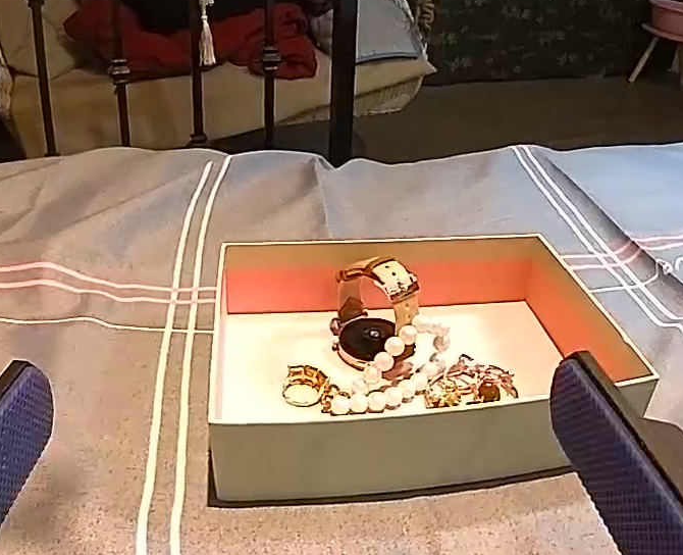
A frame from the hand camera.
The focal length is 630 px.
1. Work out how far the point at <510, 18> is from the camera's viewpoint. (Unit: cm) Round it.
247 centimetres
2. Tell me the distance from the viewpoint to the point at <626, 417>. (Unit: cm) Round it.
9 centimetres
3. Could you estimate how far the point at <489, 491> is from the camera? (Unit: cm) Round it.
27 centimetres
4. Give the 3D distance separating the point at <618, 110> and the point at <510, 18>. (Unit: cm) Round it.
61 centimetres
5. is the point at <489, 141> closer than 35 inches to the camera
no
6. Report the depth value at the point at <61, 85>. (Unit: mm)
1254 millimetres
